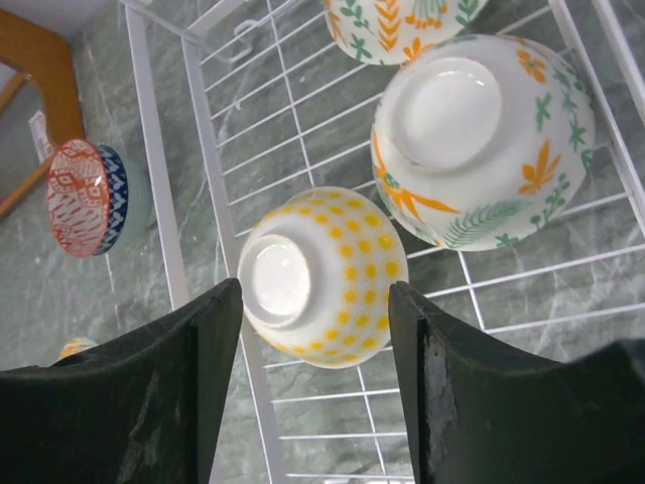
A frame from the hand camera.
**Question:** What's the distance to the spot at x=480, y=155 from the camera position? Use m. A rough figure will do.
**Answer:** ~0.17 m

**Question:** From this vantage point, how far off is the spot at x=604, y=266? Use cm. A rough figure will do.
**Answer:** ~23 cm

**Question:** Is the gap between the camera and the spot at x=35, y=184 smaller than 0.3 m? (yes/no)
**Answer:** no

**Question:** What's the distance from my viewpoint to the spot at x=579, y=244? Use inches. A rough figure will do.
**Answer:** ~9 in

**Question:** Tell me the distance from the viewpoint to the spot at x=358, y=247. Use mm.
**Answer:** ~225 mm

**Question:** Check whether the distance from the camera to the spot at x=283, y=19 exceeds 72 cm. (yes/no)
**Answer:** no

